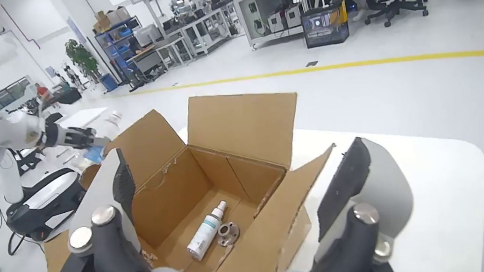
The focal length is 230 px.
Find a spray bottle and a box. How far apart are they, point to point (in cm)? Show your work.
Spray bottle: at (206, 232), depth ≈ 48.7 cm
Box: at (235, 158), depth ≈ 44.6 cm
Difference in the image plane ≈ 17.4 cm
Depth difference = 48.7 − 44.6 = 4.1 cm
Distance = √(difference in the image plane² + depth difference²) = √(17.4² + 4.1²) = 17.9 cm
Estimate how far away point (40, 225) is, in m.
1.892
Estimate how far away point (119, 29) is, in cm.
547.3
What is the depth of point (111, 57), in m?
5.588
